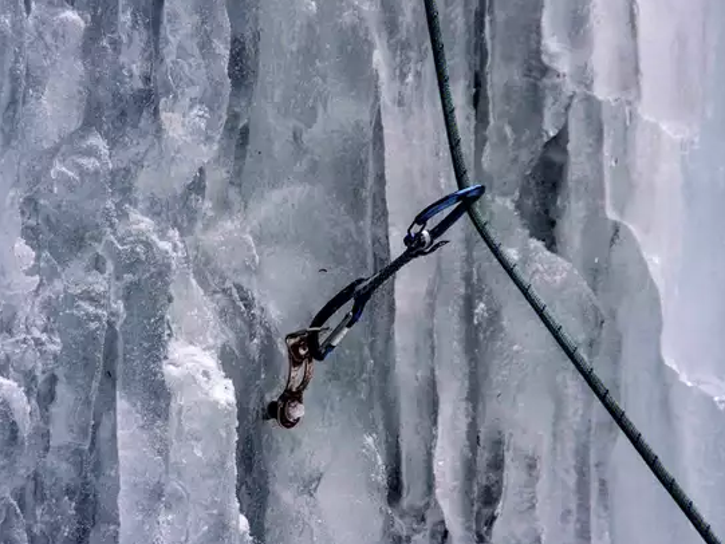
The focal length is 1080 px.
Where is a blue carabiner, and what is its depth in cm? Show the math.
Pixel: (433, 233)
Edge pixels: (408, 248), (484, 185)
Size in pixels = sqrt((484 - 408)^2 + (248 - 185)^2) = 99 px
Physical size: about 9.0 cm
Depth = focal length * physical size / size in pixels = 1080 * 9.0 / 99 = 98.2 cm
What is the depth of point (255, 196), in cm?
103.0
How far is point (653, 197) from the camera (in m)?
1.083
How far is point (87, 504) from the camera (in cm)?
97.6
